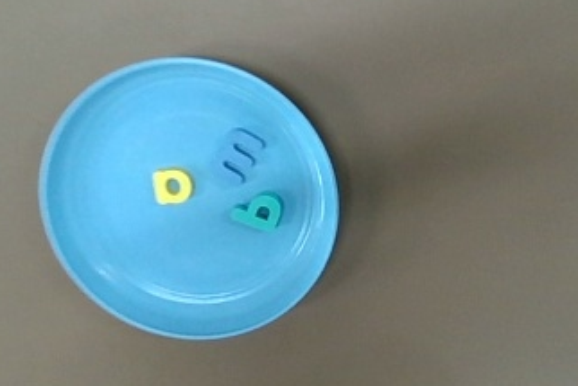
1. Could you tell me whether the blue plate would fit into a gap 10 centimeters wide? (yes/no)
no
